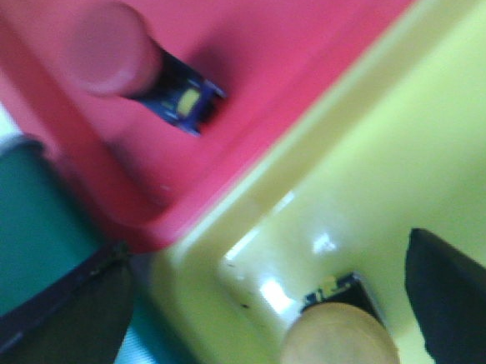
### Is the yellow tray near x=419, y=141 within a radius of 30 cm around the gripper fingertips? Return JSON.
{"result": true}

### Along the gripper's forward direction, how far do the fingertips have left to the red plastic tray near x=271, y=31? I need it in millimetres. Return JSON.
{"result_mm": 141}

